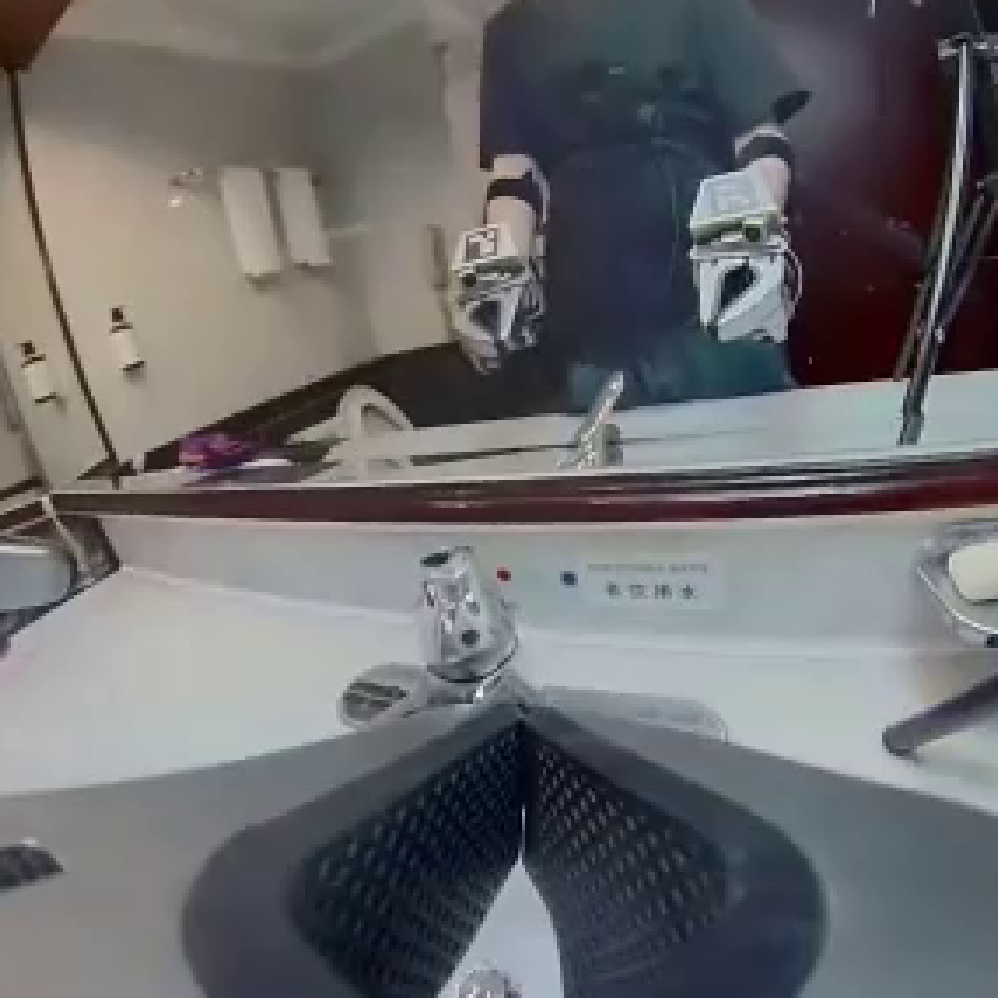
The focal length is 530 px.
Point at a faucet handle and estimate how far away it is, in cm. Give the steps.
Position in the image: (467, 632)
Endpoints: (467, 548), (467, 681)
Size in the image = 681 − 548 = 133 px
True size ≈ 7.2 cm
Distance = focal length × true size ÷ size in the image = 530 × 7.2 ÷ 133 = 28.7 cm
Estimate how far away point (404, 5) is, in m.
1.633
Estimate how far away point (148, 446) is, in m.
1.295
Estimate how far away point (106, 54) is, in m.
1.124
